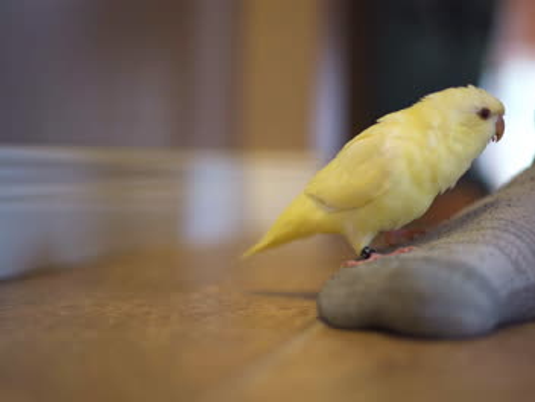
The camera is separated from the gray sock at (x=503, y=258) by 49.2 cm.
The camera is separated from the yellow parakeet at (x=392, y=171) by 51.4 cm.
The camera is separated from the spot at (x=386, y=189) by 51.7 cm.
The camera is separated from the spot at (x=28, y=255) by 66.9 cm.
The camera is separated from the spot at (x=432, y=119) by 53.0 cm.
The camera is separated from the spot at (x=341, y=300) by 48.5 cm.
